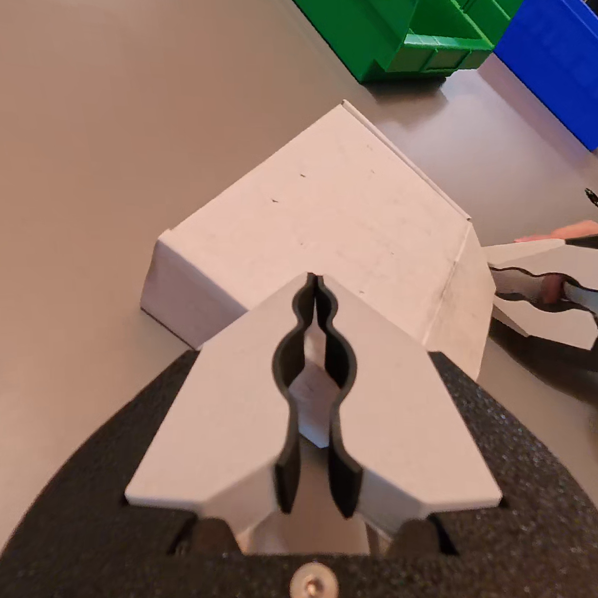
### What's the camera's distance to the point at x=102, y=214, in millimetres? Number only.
190

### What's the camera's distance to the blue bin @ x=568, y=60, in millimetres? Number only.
615

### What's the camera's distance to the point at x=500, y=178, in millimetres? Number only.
419

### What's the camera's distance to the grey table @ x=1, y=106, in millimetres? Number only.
194

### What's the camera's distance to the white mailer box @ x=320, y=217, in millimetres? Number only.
173

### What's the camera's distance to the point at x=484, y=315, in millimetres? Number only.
209

